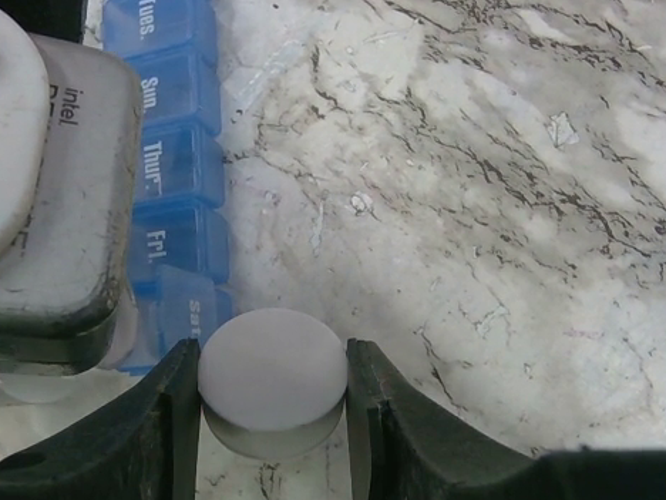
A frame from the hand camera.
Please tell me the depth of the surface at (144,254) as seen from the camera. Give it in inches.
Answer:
Around 7.5 inches.
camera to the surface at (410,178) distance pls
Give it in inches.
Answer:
Around 7.7 inches.
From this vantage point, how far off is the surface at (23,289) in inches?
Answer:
Around 2.3 inches.
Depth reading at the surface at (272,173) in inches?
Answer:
Around 8.2 inches.
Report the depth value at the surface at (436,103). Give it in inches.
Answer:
Around 7.8 inches.
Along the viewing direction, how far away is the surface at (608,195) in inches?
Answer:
Around 7.1 inches.
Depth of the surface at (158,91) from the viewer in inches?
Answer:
Around 7.8 inches.
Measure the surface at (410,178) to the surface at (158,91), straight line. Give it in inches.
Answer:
Around 3.7 inches.
